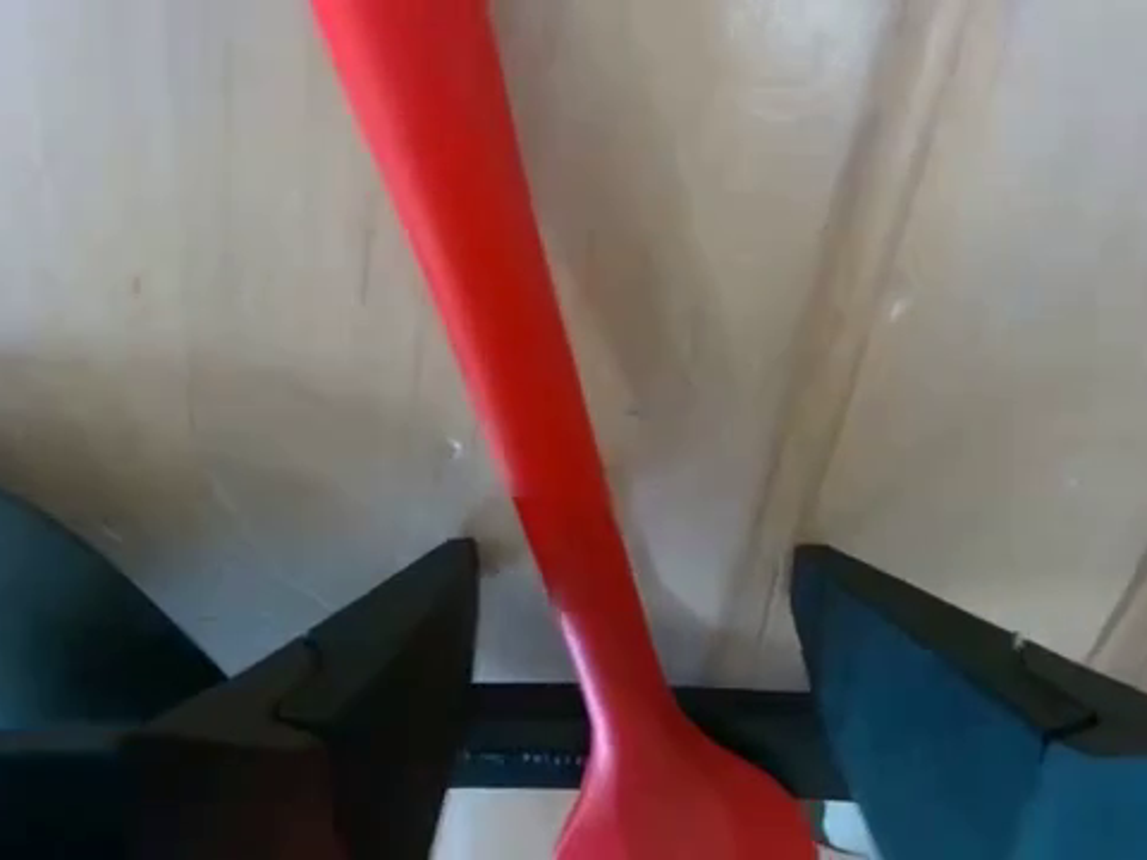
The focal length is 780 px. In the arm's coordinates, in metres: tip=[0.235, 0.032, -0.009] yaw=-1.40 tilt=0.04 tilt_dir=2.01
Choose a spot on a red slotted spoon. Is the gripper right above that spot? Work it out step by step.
Red slotted spoon: at (675, 801)
Going straight down, the gripper lands at: (639, 571)
Offset right in the image ≈ 0.005 m
Offset up in the image ≈ -0.025 m
Image right, in the arm's axes = (cos(yaw), sin(yaw)) = (cos(-1.40), sin(-1.40)) = (0.170, -0.985)
Image up, in the arm's axes = (-sin(yaw), cos(yaw)) = (0.985, 0.170)
Move = offset right · image right + offset up · image up = 0.005 · (0.170, -0.985) + (-0.025) · (0.985, 0.170) = (-0.024, -0.009) m
Goal = tip + move = (0.235, 0.032) + (-0.024, -0.009) = (0.211, 0.023) m
Distance to move = √((-0.024)² + (-0.009)²) = 0.026 m
Lined up (within 0.02 m)? 0.026 ≥ 0.02, so no
